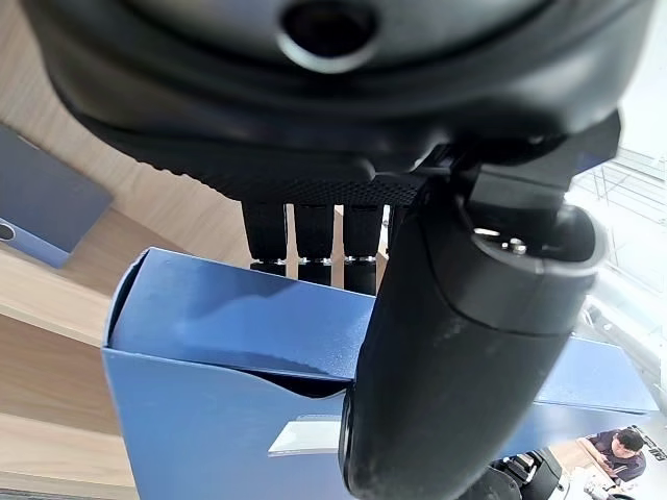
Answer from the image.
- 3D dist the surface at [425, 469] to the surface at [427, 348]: 42mm
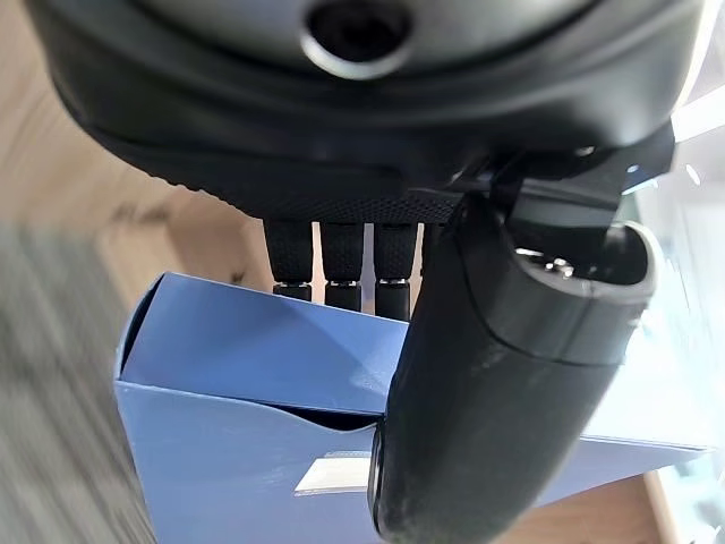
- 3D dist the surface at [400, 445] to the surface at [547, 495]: 138mm
